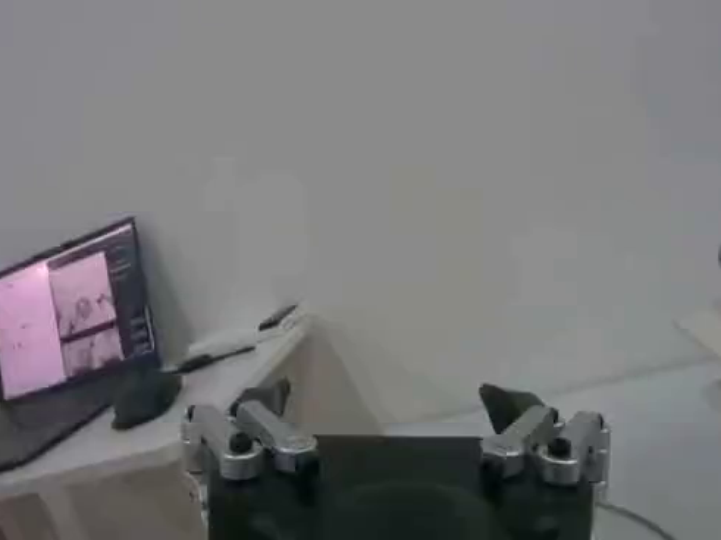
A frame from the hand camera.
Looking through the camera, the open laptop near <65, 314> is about 0.83 metres away.
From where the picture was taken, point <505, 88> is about 0.60 metres away.
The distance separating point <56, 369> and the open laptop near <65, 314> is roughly 0.09 metres.
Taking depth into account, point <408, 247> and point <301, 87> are 0.27 metres apart.
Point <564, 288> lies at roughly 0.63 metres from the camera.
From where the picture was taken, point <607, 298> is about 0.62 metres away.
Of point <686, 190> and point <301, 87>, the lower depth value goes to point <686, 190>.
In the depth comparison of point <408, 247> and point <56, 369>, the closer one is point <408, 247>.
